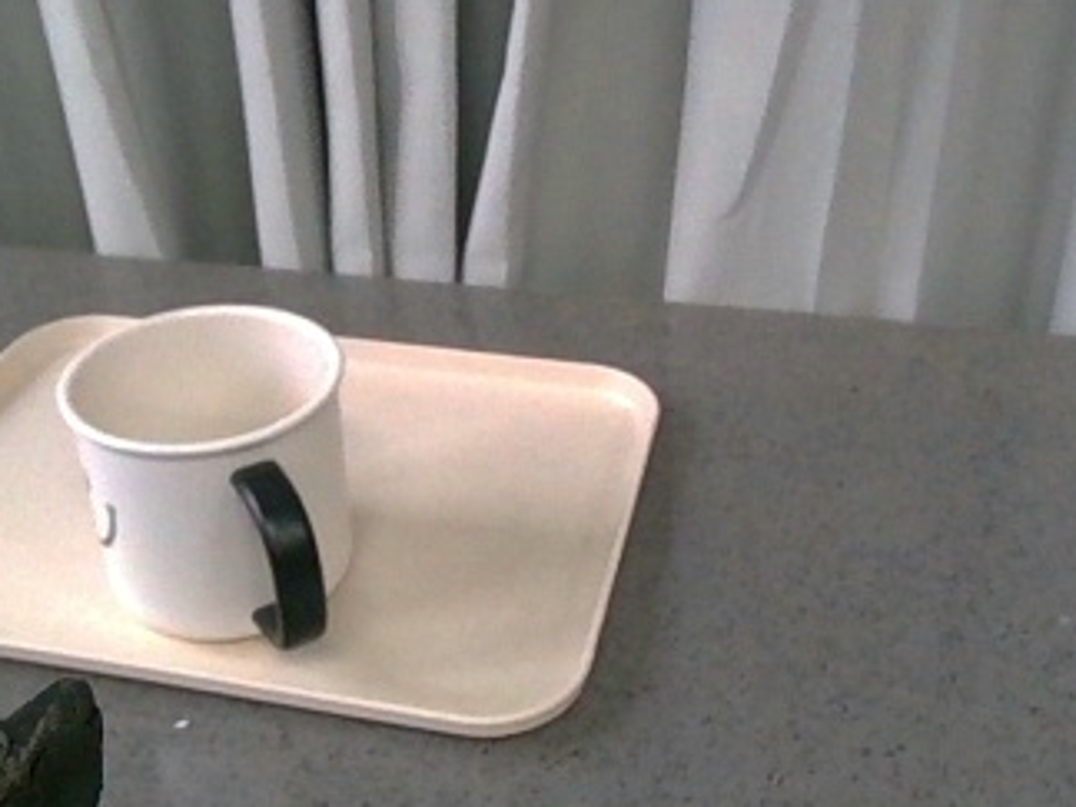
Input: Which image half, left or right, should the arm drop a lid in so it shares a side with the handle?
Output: left
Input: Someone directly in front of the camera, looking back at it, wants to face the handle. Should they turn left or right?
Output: right
